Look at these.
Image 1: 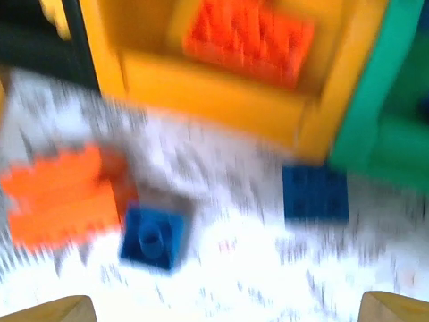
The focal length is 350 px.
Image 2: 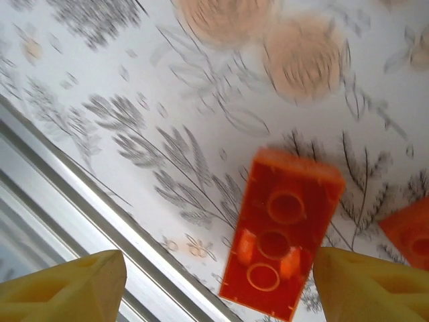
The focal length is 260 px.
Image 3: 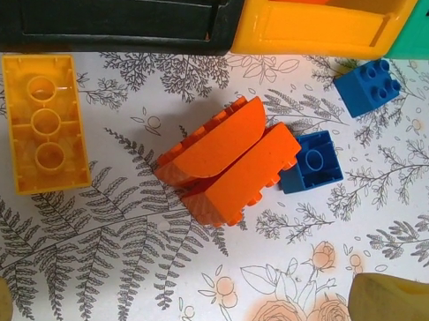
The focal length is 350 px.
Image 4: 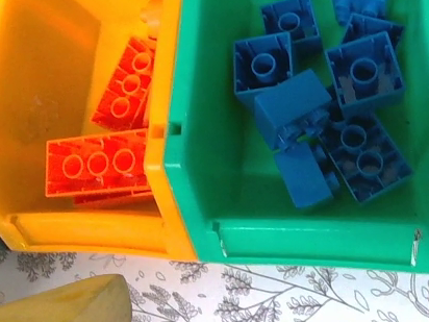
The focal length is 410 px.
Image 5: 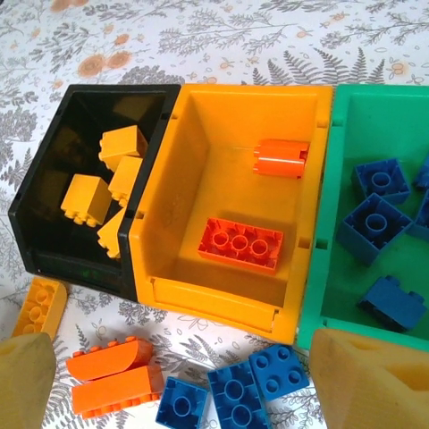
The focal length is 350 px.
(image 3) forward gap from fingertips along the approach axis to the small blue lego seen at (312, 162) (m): 0.119
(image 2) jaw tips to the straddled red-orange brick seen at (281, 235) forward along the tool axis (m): 0.008
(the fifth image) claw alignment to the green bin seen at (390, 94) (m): 0.143 to the right; 0.046 up
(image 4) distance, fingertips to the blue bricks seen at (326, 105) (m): 0.112
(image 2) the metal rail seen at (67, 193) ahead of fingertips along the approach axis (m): 0.059
